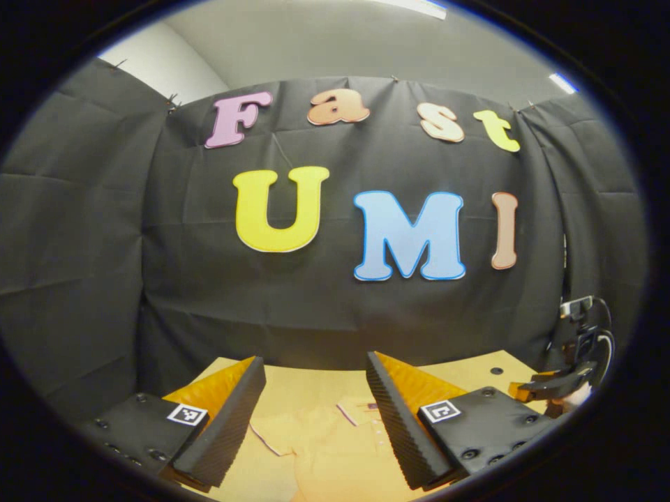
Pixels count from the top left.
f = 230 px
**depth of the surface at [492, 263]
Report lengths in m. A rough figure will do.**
0.66

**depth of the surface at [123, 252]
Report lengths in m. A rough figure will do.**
0.64

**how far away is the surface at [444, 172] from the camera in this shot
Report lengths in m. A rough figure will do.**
0.72

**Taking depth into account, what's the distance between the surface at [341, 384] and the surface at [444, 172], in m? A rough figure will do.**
0.91

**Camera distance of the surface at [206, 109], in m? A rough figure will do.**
0.81

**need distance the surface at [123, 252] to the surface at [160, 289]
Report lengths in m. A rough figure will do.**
0.27

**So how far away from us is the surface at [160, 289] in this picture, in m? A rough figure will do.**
0.77

